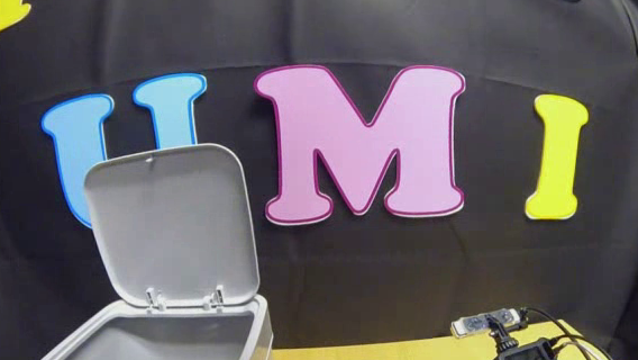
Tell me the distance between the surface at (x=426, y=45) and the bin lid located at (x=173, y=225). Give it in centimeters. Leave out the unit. 52
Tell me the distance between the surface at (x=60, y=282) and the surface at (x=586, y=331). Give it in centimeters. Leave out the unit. 139
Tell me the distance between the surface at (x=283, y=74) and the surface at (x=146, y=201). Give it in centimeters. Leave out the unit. 34
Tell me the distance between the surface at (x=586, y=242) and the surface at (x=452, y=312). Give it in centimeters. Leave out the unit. 39
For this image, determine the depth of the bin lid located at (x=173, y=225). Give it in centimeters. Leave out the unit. 37
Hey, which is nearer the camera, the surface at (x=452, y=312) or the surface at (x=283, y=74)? surface at (x=283, y=74)
